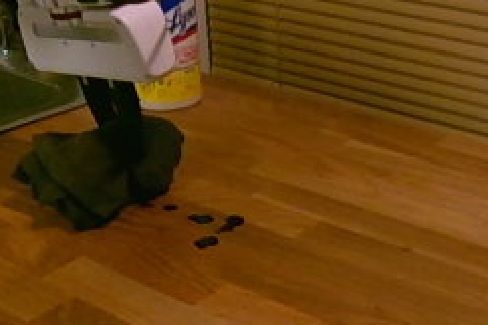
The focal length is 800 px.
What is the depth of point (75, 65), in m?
0.81
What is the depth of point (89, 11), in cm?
73.7
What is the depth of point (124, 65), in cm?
76.5
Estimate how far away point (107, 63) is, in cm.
78.0
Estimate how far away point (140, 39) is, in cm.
73.1
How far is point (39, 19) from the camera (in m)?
0.81
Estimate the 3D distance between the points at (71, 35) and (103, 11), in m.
0.09
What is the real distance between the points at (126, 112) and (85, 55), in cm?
6.8
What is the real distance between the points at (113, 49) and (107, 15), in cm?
4.2
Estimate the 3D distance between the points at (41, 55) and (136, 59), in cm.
15.9
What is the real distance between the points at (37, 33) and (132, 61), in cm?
14.9
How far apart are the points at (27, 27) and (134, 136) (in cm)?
15.7
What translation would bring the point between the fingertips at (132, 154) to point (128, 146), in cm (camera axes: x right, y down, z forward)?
0.2, -0.5, -2.5
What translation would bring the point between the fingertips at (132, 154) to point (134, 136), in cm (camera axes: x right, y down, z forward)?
0.8, -1.6, -2.7
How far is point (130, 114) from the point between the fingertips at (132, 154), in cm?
5.6
